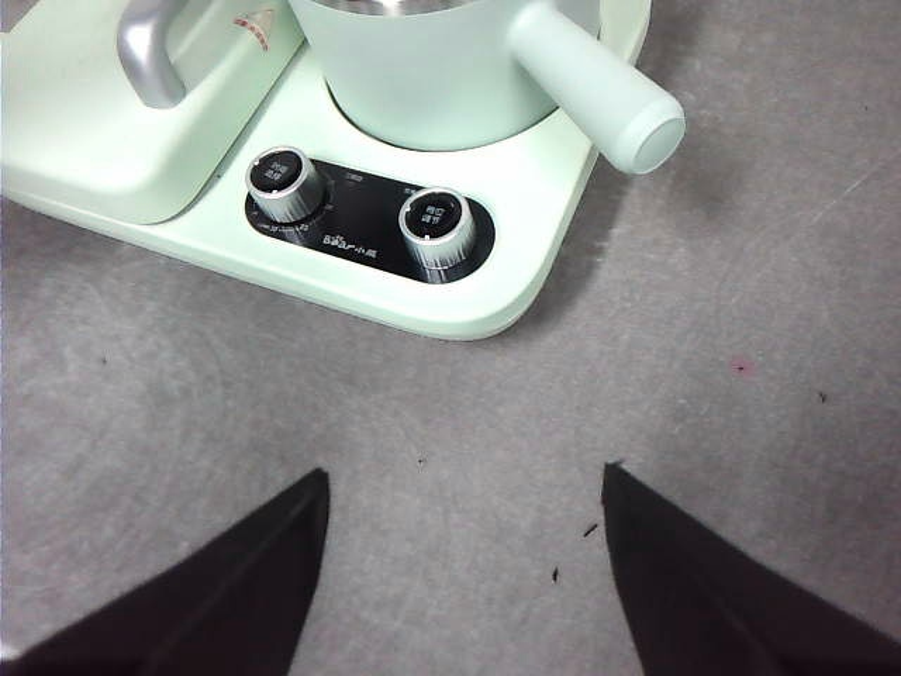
**Question:** What is the remaining forward travel for the fingers to reach the steel handle @ (145, 21)?
**Answer:** 23.2 centimeters.

**Question:** What direction, left or right, puts the gripper in line with the steel handle @ (145, 21)?
**Answer:** Left.

**Question:** In the gripper frame, how far must I translate up or down so I'm aligned with the steel handle @ (145, 21)?
**Answer:** Up 10.2 centimeters.

